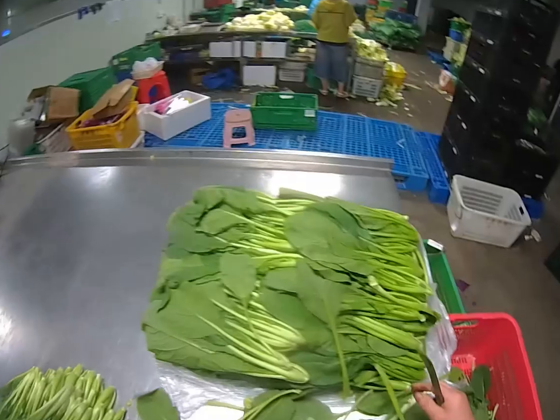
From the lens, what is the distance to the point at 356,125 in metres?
2.854

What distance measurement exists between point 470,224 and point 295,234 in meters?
1.759

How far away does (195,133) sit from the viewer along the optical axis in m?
2.680

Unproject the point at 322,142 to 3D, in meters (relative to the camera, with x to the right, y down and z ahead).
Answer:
(0.346, -0.565, 2.501)

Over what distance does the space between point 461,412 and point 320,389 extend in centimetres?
26.4

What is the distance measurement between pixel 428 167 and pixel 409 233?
2024 mm

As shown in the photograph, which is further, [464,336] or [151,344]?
[464,336]

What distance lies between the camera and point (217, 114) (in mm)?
2866

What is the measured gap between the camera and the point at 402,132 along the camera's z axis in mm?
2817

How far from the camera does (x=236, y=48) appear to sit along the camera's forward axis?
3599 millimetres

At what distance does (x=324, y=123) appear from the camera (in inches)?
110.74

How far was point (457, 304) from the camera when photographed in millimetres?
1225

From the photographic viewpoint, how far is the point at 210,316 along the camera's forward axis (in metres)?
0.515

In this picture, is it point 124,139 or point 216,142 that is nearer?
point 124,139

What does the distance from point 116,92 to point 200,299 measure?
217.5 cm

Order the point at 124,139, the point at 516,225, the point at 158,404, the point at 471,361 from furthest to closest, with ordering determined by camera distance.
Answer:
the point at 124,139 > the point at 516,225 > the point at 471,361 > the point at 158,404

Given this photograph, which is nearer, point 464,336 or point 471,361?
point 471,361

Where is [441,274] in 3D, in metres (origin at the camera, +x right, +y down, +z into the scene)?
(0.838, 0.335, 1.412)

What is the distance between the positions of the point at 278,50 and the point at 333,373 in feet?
13.155

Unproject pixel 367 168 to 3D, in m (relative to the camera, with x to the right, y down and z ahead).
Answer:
(0.327, -0.160, 1.121)

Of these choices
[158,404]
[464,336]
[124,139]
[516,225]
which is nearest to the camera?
[158,404]

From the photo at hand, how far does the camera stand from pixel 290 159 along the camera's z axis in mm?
1143

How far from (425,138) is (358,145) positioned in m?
0.753
